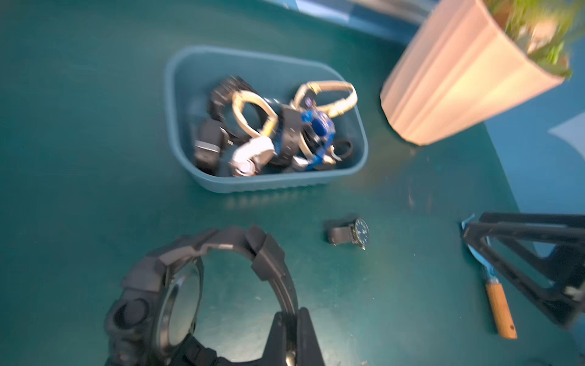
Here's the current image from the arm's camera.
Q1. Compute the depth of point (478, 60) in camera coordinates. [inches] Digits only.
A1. 10.1

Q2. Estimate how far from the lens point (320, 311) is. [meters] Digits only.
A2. 0.263

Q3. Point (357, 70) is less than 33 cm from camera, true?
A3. no

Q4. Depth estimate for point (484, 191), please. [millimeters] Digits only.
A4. 448

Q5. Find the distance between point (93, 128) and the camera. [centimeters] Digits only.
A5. 23.3

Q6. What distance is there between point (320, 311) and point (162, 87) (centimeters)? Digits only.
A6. 34.4

